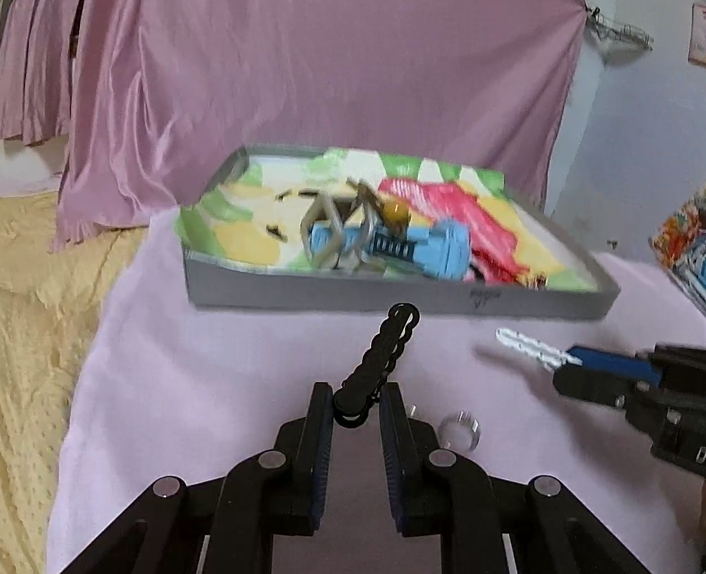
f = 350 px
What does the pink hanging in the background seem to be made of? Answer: It seems to be made of a shiny, satin-like fabric.
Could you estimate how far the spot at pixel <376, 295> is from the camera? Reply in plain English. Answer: It's roughly 20.1 cm from the lens.
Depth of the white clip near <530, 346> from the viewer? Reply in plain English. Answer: Somewhere near 16.4 cm.
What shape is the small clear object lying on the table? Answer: Round, like a ring
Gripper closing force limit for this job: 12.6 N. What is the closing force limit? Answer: 12.6 N
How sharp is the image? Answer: The image is somewhat soft and grainy, though the main objects are still clear.
